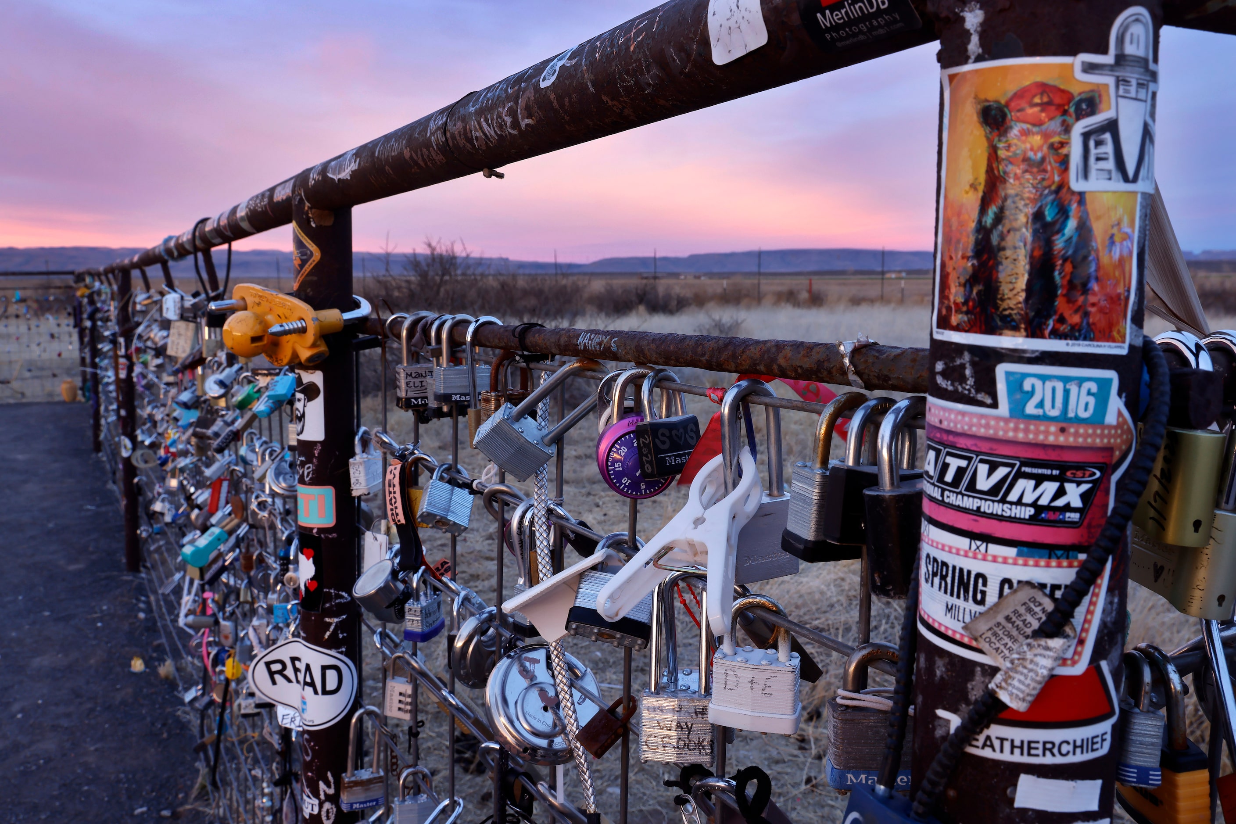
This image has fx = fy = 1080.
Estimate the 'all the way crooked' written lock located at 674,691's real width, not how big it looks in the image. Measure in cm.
Maybe 3 cm.

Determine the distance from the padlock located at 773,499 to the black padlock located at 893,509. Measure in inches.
Just about 5 in.

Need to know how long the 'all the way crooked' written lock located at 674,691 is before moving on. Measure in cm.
I'd put the 'all the way crooked' written lock located at 674,691 at 11 cm.

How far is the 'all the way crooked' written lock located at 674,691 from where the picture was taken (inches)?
About 24 in from the camera.

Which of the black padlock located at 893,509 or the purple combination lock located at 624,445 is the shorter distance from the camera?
The black padlock.

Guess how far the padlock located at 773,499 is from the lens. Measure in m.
About 0.57 m from the camera.

